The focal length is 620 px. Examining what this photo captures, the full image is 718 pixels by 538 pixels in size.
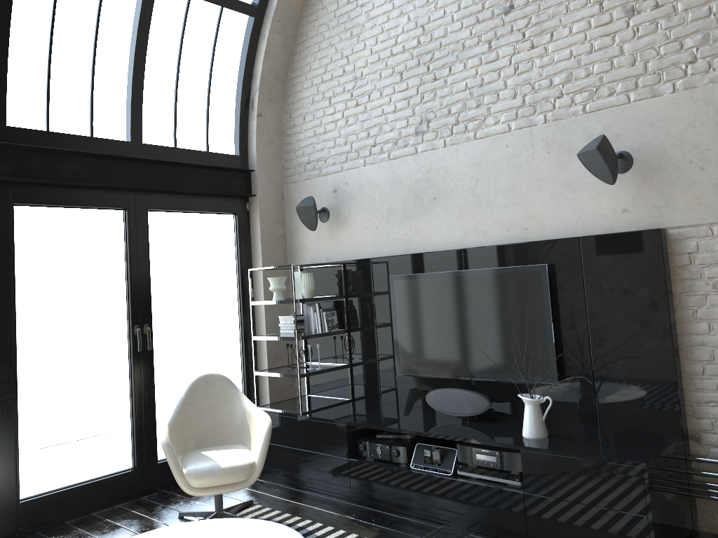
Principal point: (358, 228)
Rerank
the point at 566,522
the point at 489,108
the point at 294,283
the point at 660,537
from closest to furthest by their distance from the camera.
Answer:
the point at 660,537 → the point at 566,522 → the point at 489,108 → the point at 294,283

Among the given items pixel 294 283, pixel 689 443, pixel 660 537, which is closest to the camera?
pixel 660 537

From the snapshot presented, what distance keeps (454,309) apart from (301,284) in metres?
1.38

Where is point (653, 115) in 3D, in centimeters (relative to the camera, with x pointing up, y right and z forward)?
(67, 176, 371)

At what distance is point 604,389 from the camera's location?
12.4 ft

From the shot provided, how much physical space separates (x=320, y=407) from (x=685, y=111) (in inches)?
130

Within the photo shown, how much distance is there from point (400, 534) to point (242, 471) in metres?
1.05

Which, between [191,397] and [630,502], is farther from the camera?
[191,397]

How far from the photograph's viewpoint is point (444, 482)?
12.6 ft

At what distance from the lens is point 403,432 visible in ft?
13.3

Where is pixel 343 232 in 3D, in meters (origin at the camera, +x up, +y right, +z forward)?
(-0.04, -0.14, 5.42)

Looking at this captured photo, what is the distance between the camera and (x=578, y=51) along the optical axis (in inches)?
158

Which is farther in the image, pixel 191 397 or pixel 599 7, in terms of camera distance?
pixel 191 397

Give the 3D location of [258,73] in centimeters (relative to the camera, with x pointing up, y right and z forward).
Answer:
(144, -94, 577)

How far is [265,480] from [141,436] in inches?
40.8

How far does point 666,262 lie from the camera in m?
3.60

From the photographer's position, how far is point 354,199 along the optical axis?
5342 millimetres

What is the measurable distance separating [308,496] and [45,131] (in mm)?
3279

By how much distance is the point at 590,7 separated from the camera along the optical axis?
3980 mm

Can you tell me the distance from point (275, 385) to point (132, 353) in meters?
1.37

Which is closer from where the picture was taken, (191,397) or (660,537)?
(660,537)

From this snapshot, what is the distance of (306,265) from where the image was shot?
4962 millimetres

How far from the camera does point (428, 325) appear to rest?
460 cm
